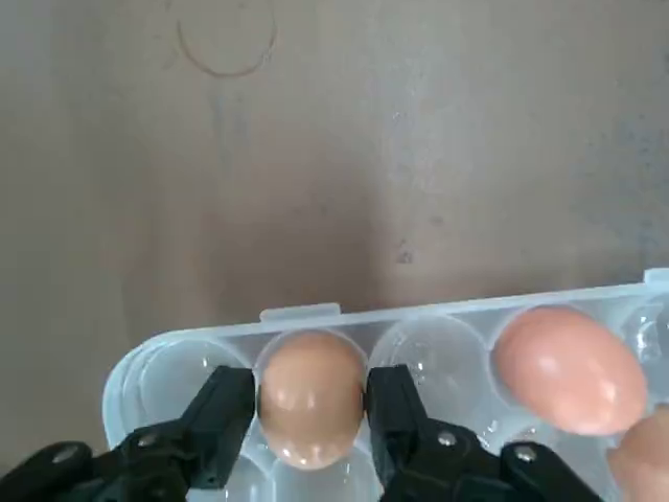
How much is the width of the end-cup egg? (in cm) about 3.4 cm
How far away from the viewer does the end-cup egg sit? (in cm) about 12.6 cm
